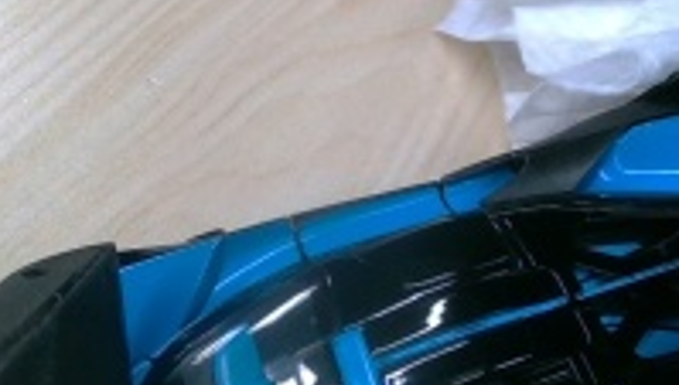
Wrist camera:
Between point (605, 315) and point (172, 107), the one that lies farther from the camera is point (172, 107).
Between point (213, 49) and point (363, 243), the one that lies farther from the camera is point (213, 49).
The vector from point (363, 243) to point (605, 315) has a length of 3 cm.
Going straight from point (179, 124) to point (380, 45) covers 5 cm.
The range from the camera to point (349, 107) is 16 cm.
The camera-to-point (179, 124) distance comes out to 16 cm.
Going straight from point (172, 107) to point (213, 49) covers 2 cm.
